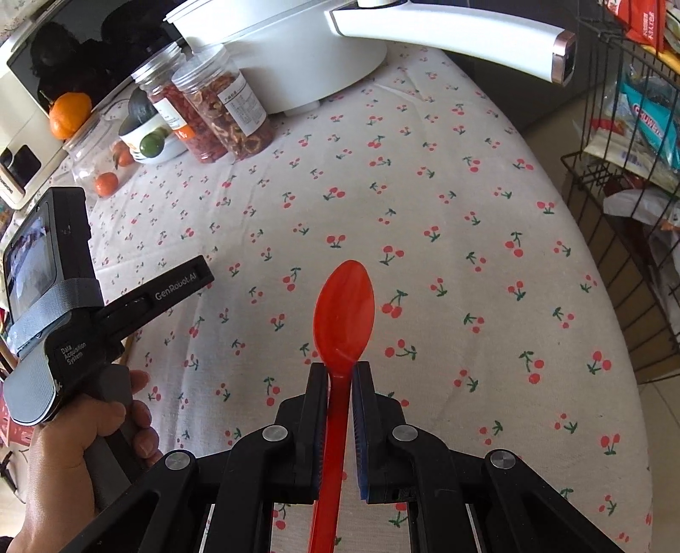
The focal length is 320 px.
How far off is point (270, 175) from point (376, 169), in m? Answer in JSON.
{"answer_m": 0.102}

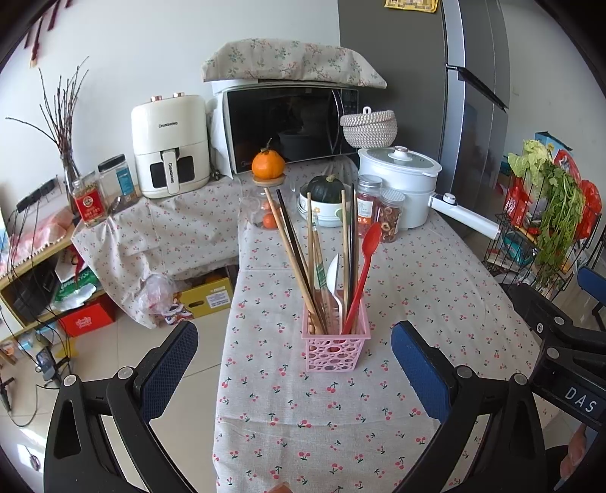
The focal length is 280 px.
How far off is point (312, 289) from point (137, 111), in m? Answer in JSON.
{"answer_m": 0.644}

